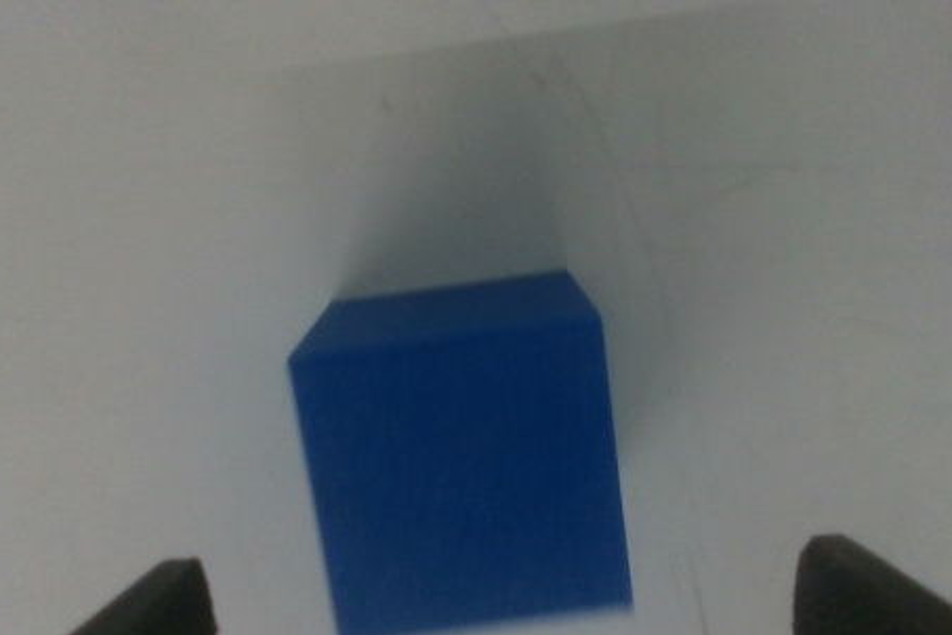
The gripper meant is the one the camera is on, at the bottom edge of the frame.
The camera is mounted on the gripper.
How far must the end effector move forward until its tips are level with the blue cube?
Answer: 3 cm.
